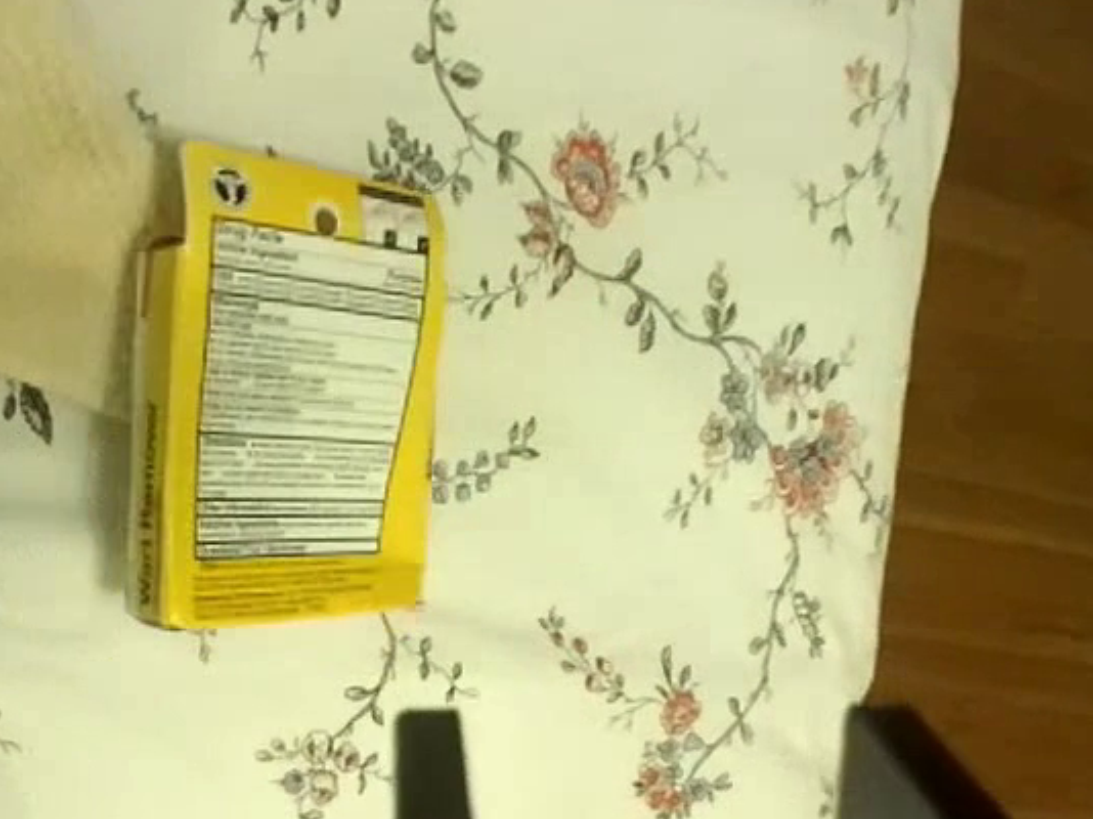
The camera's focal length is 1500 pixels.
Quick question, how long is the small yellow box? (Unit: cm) Best guess, 11.8 centimeters.
